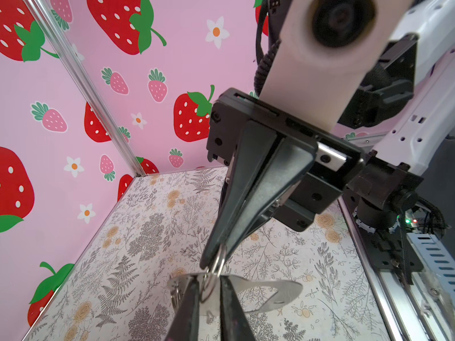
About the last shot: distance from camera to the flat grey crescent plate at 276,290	35.5 cm.
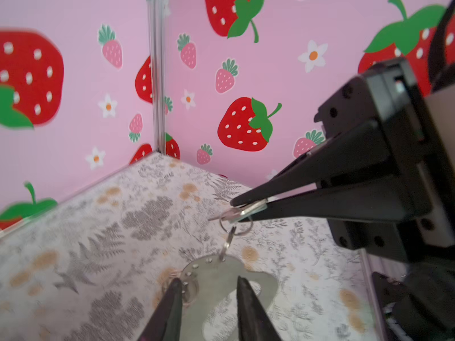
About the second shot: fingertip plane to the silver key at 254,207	2.8 cm.
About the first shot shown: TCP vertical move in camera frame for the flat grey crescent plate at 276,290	Down.
